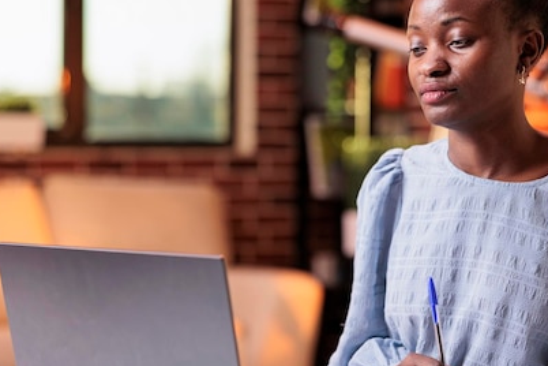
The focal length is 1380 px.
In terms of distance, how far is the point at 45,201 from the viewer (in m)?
5.25

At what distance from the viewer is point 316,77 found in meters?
5.75

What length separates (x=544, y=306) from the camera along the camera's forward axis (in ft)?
5.81

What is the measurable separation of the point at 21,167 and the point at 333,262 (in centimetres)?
131

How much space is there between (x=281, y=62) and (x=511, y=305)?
4.11m

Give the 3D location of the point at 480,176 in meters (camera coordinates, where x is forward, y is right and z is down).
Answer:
(1.86, 0.28, -0.01)

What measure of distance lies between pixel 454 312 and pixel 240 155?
401 centimetres

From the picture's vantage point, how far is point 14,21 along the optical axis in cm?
557

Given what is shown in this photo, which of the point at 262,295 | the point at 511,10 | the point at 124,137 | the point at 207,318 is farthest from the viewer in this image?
the point at 124,137

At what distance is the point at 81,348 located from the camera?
1.57 m

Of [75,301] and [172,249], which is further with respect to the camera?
[172,249]

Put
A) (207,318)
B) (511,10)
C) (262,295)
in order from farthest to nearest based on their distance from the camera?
(262,295)
(511,10)
(207,318)

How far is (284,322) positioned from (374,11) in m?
1.39

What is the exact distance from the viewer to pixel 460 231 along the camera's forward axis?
1.84 meters

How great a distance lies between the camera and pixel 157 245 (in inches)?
206

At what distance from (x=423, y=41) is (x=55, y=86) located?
13.3ft

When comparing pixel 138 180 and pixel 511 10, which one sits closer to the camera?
pixel 511 10

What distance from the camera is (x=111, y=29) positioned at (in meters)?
5.71

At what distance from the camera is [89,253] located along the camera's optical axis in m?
1.50

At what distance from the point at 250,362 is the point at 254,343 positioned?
8cm

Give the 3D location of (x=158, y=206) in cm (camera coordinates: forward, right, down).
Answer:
(531, -44, 9)

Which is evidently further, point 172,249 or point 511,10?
point 172,249

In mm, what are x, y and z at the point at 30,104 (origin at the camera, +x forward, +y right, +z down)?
(5475, -970, -312)
